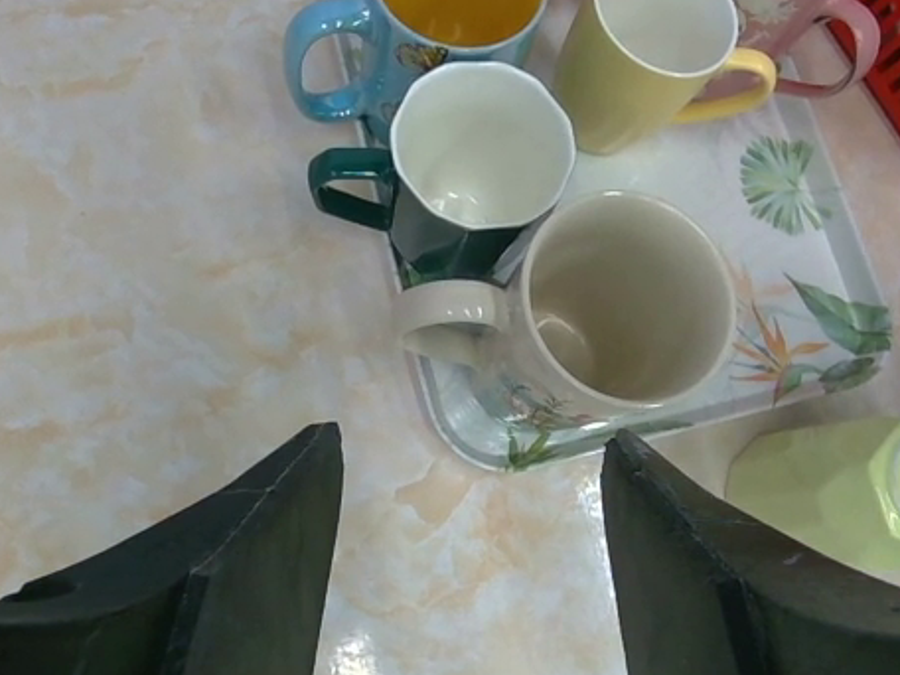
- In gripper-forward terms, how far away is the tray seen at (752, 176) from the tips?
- 337 millimetres
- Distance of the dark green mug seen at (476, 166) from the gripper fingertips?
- 246 millimetres
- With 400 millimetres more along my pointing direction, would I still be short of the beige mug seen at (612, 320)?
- no
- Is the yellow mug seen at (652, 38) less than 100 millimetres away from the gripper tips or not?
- no
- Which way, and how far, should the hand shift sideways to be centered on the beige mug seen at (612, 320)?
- right: 75 millimetres
